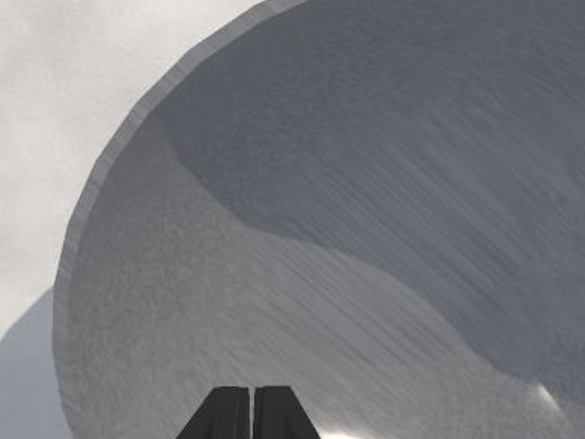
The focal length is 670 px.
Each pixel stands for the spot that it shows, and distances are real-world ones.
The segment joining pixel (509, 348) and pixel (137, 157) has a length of 0.124 m.
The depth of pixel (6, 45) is 0.172 m.
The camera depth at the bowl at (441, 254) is 0.190 m.
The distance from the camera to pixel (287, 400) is 0.106 m.
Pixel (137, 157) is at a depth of 0.135 m.
